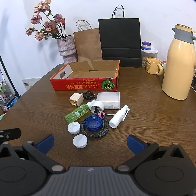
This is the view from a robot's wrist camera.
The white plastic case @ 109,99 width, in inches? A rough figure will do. I'd say 3 inches.
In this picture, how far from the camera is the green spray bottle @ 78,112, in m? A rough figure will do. Around 0.38 meters.
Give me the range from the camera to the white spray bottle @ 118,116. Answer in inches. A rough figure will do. 13 inches, roughly.
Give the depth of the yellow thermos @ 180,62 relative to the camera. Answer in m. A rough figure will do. About 0.29 meters.
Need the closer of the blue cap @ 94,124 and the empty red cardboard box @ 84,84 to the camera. That's the blue cap.
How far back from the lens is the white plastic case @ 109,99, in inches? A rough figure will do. The depth is 15 inches.
